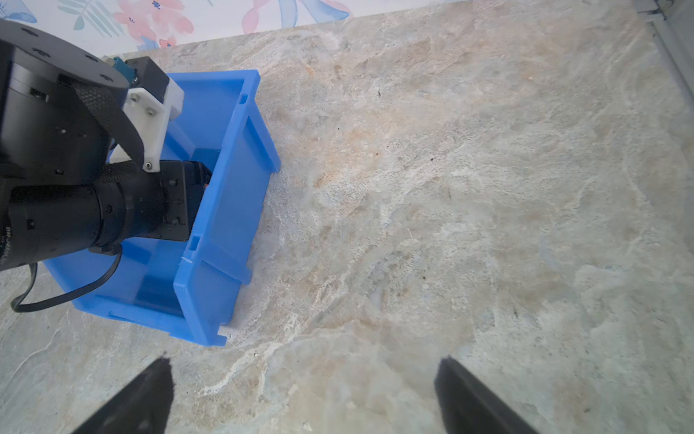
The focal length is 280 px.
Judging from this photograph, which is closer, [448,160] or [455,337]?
[455,337]

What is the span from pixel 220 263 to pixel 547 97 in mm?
400

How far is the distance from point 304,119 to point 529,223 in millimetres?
283

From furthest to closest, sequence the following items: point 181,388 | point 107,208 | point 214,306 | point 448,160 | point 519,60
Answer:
1. point 519,60
2. point 448,160
3. point 181,388
4. point 214,306
5. point 107,208

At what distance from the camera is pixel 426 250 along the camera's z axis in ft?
0.989

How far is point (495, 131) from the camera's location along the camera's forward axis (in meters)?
0.348

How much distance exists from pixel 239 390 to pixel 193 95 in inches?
11.50

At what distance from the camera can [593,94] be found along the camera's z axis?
1.167ft

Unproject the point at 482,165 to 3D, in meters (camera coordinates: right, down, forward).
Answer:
(0.146, -0.054, 0.334)

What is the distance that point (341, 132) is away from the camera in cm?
36.7

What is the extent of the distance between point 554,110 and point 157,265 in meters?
0.493

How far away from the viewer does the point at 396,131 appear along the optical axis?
36.1 cm

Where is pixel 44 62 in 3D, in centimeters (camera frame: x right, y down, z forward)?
(-13.5, -6.5, 10.6)

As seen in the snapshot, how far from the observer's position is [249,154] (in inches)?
11.08

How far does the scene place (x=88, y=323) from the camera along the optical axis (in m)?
0.294

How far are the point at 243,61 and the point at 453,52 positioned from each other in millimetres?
319

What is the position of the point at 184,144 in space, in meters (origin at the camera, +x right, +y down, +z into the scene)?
(-0.224, -0.094, 0.355)

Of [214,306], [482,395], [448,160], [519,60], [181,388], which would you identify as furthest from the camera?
[519,60]

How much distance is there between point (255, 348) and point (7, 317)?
347mm

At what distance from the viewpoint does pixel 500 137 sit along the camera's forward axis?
345 mm

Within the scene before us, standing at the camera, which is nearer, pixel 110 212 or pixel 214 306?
pixel 110 212

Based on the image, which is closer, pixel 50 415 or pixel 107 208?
pixel 107 208

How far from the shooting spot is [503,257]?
0.294 m
